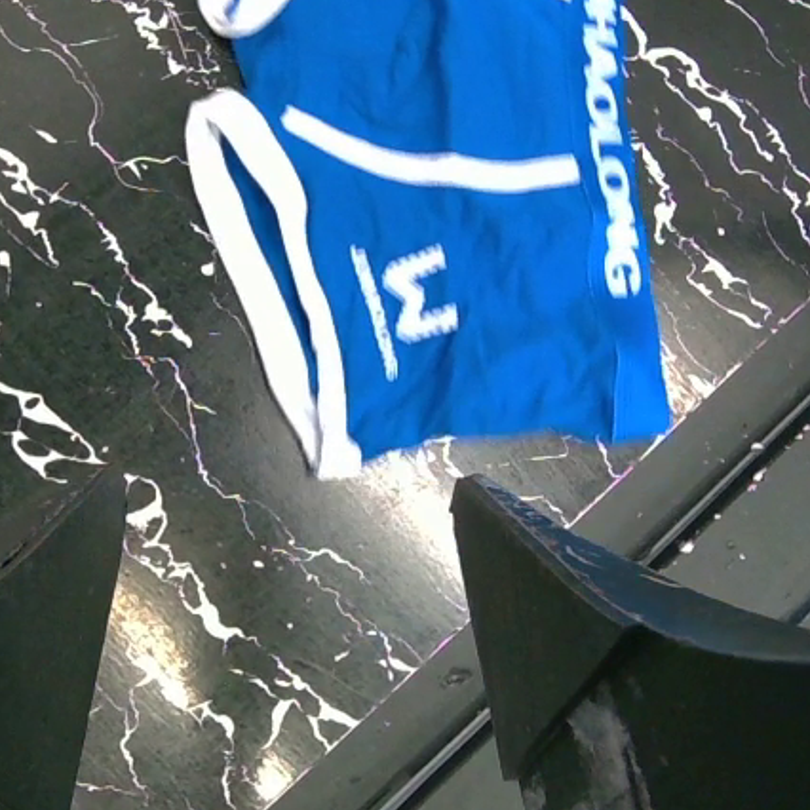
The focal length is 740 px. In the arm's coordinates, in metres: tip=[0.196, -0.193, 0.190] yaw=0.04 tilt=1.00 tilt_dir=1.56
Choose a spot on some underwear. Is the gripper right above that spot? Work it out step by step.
Underwear: at (417, 185)
Going straight down, the gripper lands at: (262, 488)
Error right in the picture ≈ 0.068 m
Error up in the picture ≈ 0.137 m
Picture right, in the arm's axes = (cos(yaw), sin(yaw)) = (cos(0.04), sin(0.04)) = (0.999, 0.040)
Picture up, in the arm's axes = (-sin(yaw), cos(yaw)) = (-0.040, 0.999)
Move = error right × picture right + error up × picture up = 0.068 × (0.999, 0.040) + 0.137 × (-0.040, 0.999) = (0.062, 0.140) m
New position = tip + move = (0.196, -0.193) + (0.062, 0.140) = (0.258, -0.053) m
Distance to move = √(0.062² + 0.140²) = 0.153 m
Lined up (within 0.02 m)? 0.153 ≥ 0.02, so no
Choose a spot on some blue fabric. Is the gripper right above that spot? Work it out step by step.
Blue fabric: at (417, 54)
Going straight down, the gripper lands at: (262, 488)
Error right in the picture ≈ 0.067 m
Error up in the picture ≈ 0.201 m
Picture right, in the arm's axes = (cos(yaw), sin(yaw)) = (cos(0.04), sin(0.04)) = (0.999, 0.040)
Picture up, in the arm's axes = (-sin(yaw), cos(yaw)) = (-0.040, 0.999)
Move = error right × picture right + error up × picture up = 0.067 × (0.999, 0.040) + 0.201 × (-0.040, 0.999) = (0.059, 0.203) m
New position = tip + move = (0.196, -0.193) + (0.059, 0.203) = (0.255, 0.010) m
Distance to move = √(0.059² + 0.203²) = 0.211 m
Lined up (within 0.02 m)? 0.211 ≥ 0.02, so no
